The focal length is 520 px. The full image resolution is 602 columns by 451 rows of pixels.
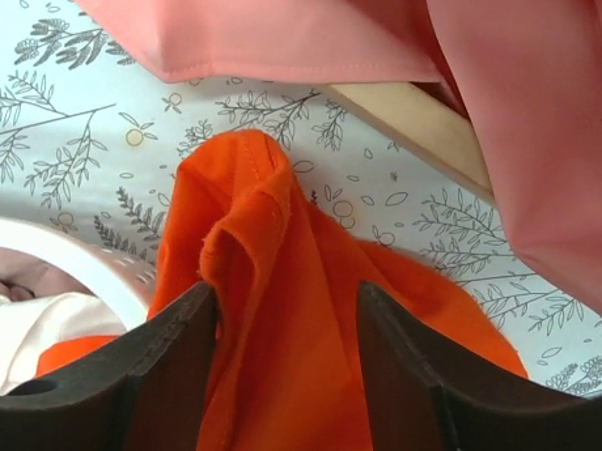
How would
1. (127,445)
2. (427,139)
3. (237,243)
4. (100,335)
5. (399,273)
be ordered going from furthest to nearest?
(399,273) → (100,335) → (427,139) → (237,243) → (127,445)

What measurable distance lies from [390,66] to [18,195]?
0.196 metres

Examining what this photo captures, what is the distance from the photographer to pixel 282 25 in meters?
0.178

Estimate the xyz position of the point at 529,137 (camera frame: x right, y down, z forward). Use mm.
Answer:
(74, -28, 168)

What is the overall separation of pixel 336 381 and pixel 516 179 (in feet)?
0.291

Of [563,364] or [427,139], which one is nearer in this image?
[427,139]

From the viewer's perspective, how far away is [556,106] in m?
0.168

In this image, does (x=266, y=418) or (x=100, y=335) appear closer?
(x=266, y=418)

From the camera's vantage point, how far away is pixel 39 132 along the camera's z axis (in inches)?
9.95

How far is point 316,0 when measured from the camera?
0.577 feet

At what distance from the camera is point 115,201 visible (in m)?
0.252

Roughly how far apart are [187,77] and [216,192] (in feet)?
0.147

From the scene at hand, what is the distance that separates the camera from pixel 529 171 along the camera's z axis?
6.48 inches

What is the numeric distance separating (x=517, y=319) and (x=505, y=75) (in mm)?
116

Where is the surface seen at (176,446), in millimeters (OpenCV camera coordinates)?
(-24, 42, 97)

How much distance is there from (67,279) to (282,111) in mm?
121

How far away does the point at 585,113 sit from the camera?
0.544 ft

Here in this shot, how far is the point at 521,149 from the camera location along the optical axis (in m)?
0.167

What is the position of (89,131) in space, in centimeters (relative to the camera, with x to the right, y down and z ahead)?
(-10.4, -4.6, 24.9)

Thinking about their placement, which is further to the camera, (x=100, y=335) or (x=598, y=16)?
(x=100, y=335)

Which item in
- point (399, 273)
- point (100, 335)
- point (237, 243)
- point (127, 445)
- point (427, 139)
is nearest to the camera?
point (127, 445)

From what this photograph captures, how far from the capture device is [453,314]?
0.686ft

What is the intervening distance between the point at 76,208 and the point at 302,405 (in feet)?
0.520
